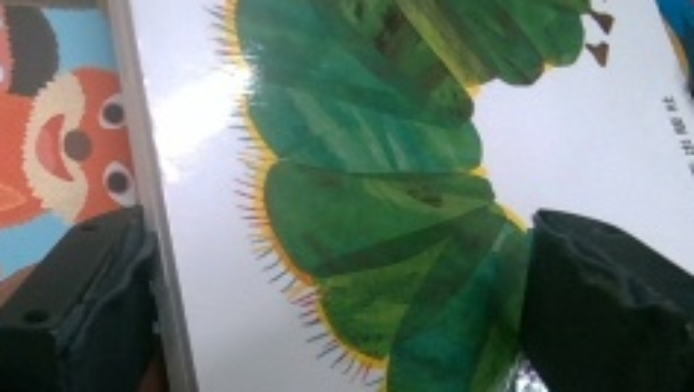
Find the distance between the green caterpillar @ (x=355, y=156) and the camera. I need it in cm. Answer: Roughly 9.5 centimetres from the viewpoint.
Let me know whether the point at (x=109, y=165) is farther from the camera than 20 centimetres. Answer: Nope.
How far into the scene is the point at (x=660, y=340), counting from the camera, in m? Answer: It's about 0.069 metres away.
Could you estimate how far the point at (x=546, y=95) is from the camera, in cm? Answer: 12.2 centimetres from the camera.
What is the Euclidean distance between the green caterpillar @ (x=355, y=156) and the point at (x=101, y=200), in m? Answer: Around 0.045 metres, point to point.
